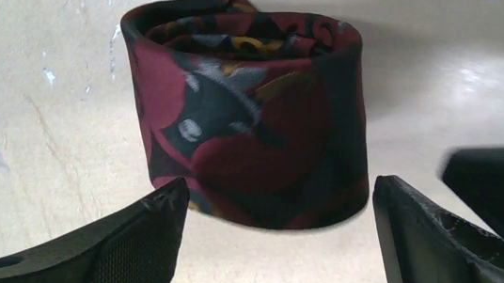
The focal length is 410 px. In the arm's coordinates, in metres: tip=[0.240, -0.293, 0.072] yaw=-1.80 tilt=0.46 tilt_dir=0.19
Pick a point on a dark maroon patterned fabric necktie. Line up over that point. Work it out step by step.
Dark maroon patterned fabric necktie: pixel (246, 74)
Where the gripper would land: (288, 185)
Error right in the image ≈ -0.009 m
Error up in the image ≈ 0.045 m
Image right, in the arm's axes = (cos(yaw), sin(yaw)) = (cos(-1.80), sin(-1.80)) = (-0.227, -0.974)
Image up, in the arm's axes = (-sin(yaw), cos(yaw)) = (0.974, -0.227)
Move = error right × image right + error up × image up = -0.009 × (-0.227, -0.974) + 0.045 × (0.974, -0.227) = (0.046, -0.001) m
Goal = tip + move = (0.240, -0.293) + (0.046, -0.001) = (0.286, -0.294) m
Distance to move = √(0.046² + (-0.001)²) = 0.046 m
Lined up before the move (within 0.02 m)? 0.046 ≥ 0.02, so no
